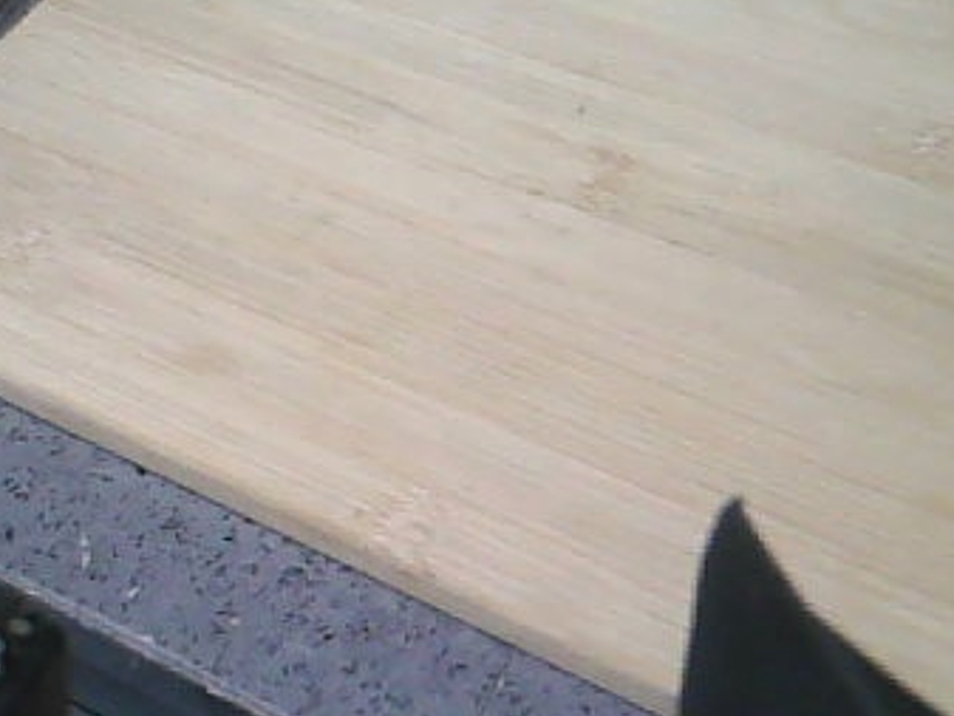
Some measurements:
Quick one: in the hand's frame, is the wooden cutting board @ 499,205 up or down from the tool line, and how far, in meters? down by 0.035 metres
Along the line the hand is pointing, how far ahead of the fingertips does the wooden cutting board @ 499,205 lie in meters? 0.254 metres
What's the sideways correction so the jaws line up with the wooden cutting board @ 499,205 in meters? right by 0.038 metres
